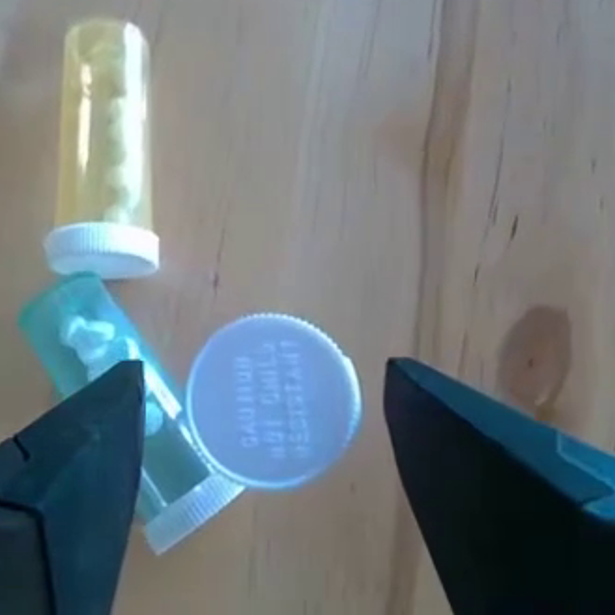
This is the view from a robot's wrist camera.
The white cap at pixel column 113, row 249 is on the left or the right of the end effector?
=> left
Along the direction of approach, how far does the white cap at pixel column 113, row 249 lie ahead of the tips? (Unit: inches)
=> approx. 1.5in
